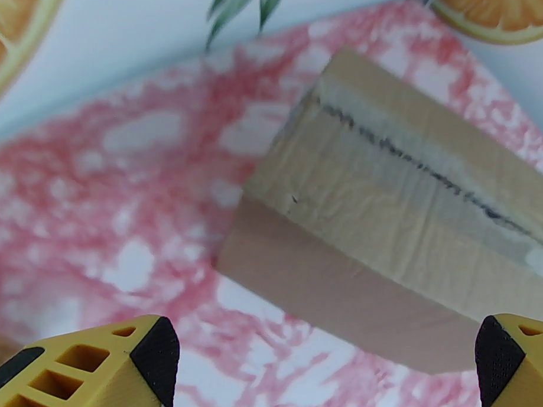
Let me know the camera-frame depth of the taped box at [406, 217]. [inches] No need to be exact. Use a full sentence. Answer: The distance from the camera to the taped box at [406, 217] comes out to 8in.
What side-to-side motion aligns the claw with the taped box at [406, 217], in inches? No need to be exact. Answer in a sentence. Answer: The horizontal offset in the image from the tool tip to the taped box at [406, 217] is 2in right.
